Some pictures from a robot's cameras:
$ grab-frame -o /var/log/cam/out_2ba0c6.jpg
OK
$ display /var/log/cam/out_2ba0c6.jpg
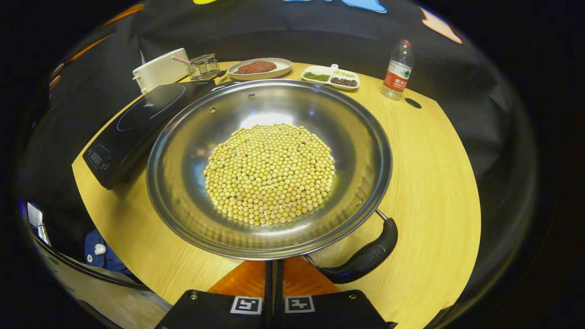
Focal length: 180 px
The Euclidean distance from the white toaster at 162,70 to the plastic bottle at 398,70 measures 0.753 meters.
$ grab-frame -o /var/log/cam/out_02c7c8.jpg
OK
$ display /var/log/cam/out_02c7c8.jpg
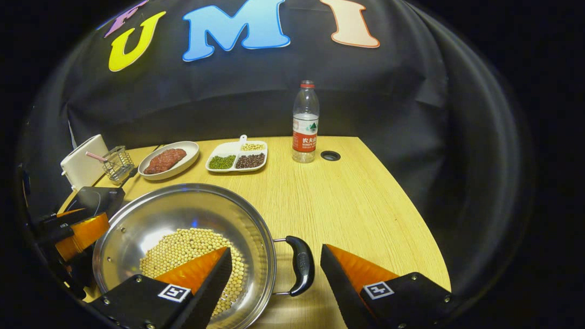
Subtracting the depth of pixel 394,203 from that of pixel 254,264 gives -0.128 meters.
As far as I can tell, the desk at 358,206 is 0.304 meters from the camera.
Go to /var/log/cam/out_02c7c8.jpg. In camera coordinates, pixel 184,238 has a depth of 0.218 meters.
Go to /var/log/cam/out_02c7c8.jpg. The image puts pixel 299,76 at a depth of 0.470 meters.
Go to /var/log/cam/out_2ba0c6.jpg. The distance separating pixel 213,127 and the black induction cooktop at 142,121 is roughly 0.204 meters.
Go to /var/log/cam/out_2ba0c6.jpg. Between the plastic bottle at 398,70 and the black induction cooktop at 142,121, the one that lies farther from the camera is the plastic bottle.
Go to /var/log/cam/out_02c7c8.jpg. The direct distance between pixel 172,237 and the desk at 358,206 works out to 0.340 meters.
